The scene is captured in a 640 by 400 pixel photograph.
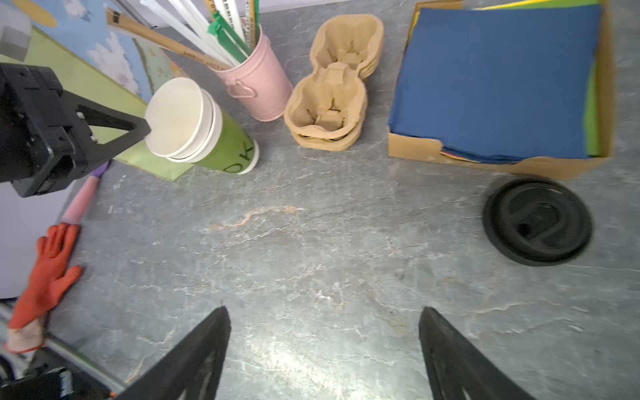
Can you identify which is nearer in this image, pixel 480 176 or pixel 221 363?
pixel 221 363

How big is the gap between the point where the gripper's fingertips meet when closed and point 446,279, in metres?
0.231

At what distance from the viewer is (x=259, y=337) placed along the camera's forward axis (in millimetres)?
308

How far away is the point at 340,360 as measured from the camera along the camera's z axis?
27.2 cm

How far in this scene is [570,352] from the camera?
22.0cm

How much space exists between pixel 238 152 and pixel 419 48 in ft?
0.943

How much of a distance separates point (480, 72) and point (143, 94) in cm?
44.6

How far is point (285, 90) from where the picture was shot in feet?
1.275

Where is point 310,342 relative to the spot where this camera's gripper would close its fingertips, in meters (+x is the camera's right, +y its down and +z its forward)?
(-0.015, 0.130, 0.193)

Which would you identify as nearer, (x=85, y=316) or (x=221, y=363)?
(x=221, y=363)

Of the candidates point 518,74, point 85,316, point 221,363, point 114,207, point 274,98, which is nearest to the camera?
point 221,363

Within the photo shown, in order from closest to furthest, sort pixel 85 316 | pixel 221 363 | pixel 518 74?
1. pixel 221 363
2. pixel 518 74
3. pixel 85 316

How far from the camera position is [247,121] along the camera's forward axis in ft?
1.413

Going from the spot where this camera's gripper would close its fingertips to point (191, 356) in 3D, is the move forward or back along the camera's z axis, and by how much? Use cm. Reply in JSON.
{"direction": "back", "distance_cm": 2.5}

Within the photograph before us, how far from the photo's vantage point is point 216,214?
388 millimetres

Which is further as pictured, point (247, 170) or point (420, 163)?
point (247, 170)

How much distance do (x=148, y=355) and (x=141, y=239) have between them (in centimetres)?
18.6

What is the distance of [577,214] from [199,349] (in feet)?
1.087

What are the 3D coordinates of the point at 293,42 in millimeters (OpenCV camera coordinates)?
(-60, -285, 456)

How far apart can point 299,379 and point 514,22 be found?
0.501m

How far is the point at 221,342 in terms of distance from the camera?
3.52 inches

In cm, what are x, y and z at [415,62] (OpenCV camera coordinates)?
(12.2, -16.3, 30.0)

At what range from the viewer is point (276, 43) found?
1.548ft

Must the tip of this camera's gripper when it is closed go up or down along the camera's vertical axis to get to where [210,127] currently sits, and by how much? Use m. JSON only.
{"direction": "up", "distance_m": 0.123}

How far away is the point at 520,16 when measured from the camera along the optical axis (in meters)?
0.285

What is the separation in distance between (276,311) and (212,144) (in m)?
0.225

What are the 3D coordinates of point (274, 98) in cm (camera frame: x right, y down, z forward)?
(-8.1, -14.8, 37.7)
